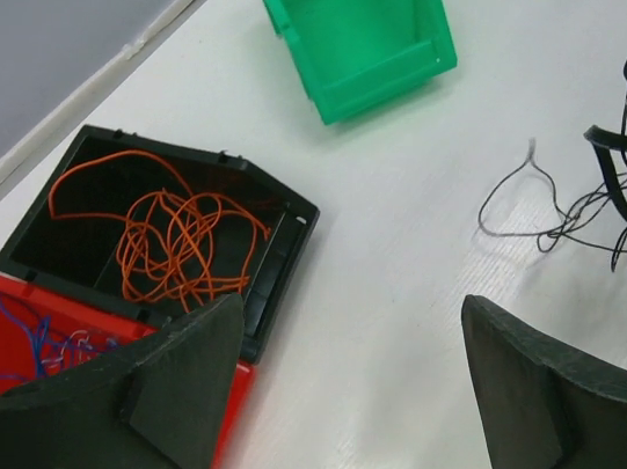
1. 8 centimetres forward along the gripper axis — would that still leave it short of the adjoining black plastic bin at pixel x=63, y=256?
yes
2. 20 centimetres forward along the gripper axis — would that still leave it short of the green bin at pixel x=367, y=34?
yes
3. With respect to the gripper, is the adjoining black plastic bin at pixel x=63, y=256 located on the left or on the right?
left
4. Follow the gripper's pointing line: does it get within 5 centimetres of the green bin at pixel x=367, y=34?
no
